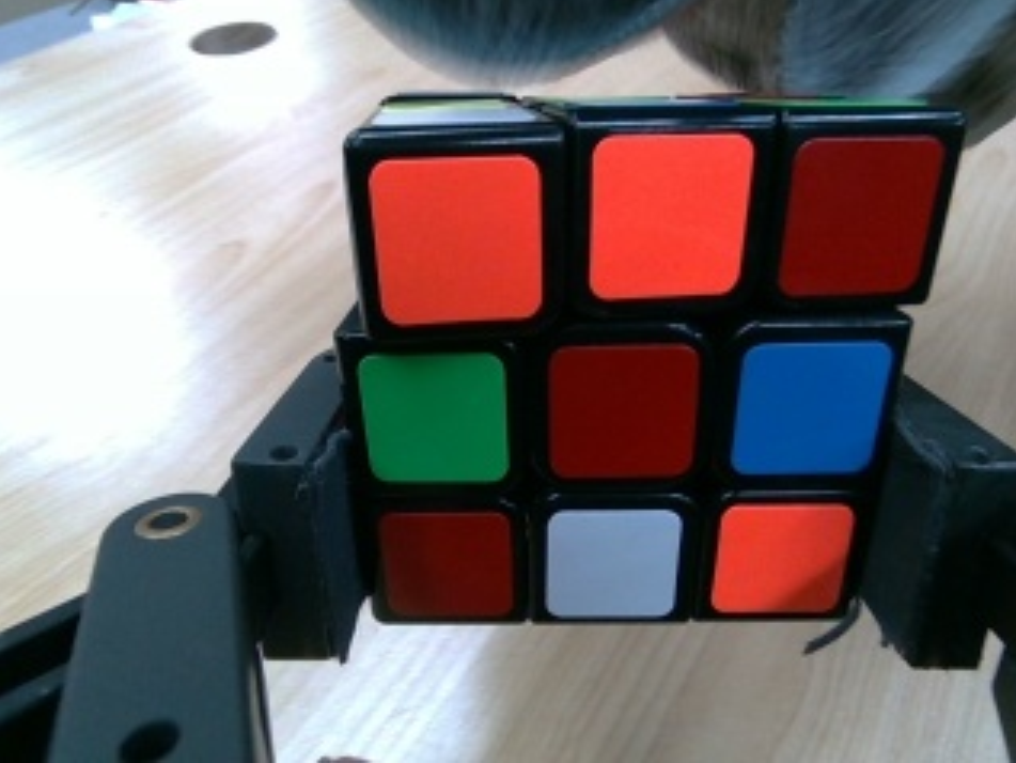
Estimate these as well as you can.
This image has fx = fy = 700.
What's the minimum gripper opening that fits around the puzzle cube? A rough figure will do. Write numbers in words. sixty-one millimetres
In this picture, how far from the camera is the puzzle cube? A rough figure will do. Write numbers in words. seventy-six millimetres
